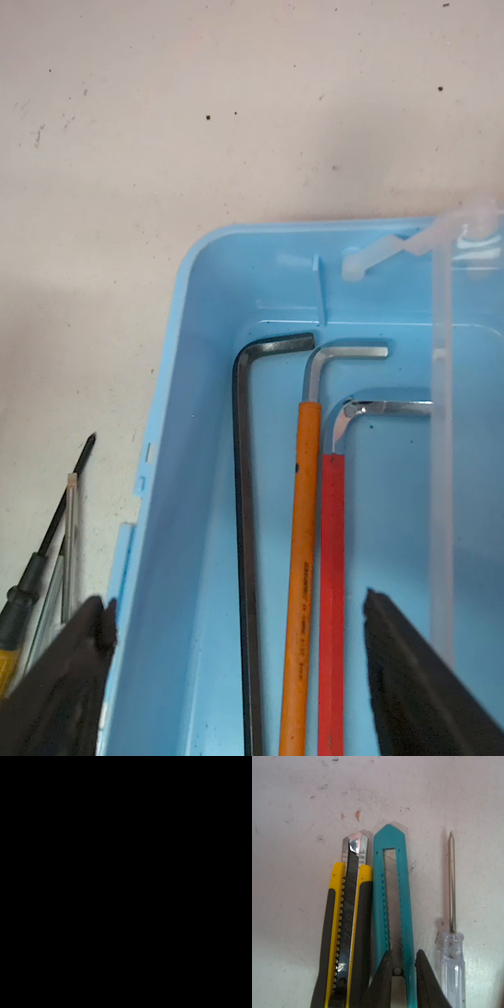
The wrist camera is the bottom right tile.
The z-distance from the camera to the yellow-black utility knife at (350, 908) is 0.107 m.
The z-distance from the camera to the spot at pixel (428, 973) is 0.071 m.
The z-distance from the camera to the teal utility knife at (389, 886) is 0.113 m.
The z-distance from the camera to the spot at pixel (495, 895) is 0.096 m.
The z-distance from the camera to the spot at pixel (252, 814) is 0.135 m.
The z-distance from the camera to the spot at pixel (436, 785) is 0.104 m.
